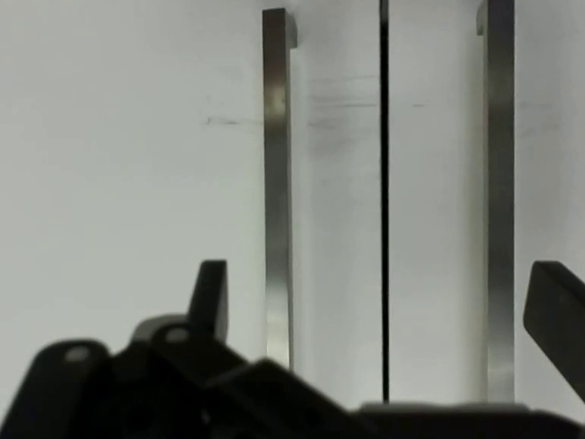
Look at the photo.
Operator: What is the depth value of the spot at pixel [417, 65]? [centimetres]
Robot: Roughly 30.1 centimetres.
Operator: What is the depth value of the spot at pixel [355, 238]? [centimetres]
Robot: Roughly 30.8 centimetres.
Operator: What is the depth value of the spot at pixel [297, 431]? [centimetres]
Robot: Roughly 8.2 centimetres.
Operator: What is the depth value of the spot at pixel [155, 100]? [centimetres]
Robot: Roughly 33.2 centimetres.
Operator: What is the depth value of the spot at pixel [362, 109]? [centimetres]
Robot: Roughly 30.6 centimetres.
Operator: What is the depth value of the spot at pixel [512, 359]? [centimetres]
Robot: Roughly 26.5 centimetres.
